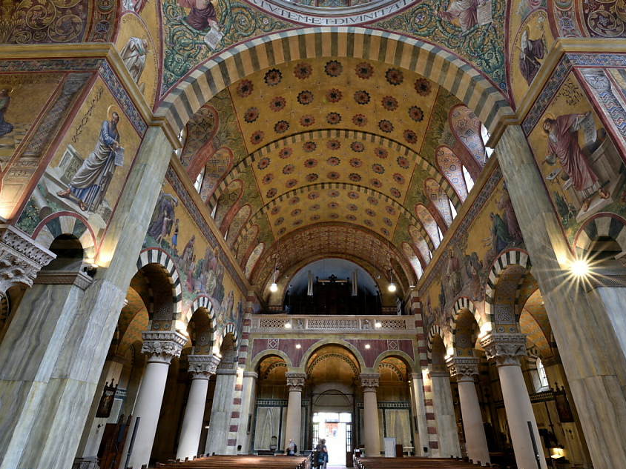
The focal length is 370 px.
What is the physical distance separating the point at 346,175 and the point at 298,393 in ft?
31.6

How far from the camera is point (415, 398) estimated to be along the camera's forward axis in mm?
15752

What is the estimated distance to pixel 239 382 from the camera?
1618 cm

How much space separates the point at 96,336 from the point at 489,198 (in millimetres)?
8981

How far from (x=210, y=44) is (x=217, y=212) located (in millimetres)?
6020

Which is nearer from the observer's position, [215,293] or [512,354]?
[512,354]

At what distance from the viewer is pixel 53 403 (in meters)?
5.15

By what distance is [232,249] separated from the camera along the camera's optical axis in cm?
1503

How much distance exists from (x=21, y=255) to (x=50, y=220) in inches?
26.8

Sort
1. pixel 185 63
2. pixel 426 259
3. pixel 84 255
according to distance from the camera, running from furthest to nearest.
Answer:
1. pixel 426 259
2. pixel 185 63
3. pixel 84 255

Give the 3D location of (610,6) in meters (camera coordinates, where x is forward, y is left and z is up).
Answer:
(6.40, -5.34, 4.11)

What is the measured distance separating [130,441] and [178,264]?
167 inches

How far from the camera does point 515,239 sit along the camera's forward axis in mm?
8194

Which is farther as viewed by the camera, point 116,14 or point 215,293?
point 215,293

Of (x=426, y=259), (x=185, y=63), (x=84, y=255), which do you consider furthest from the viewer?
(x=426, y=259)

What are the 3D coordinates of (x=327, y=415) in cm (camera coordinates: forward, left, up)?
(2015, -81, -969)

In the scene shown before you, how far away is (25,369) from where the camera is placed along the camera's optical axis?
5.11 m

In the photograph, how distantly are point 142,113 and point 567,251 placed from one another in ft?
26.8

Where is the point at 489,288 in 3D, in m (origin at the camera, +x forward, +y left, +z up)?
(9.31, -4.49, -1.37)

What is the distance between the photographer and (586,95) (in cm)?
553

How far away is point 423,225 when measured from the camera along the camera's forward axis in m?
14.7

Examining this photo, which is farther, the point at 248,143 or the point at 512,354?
the point at 248,143

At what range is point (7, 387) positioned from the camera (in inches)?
198
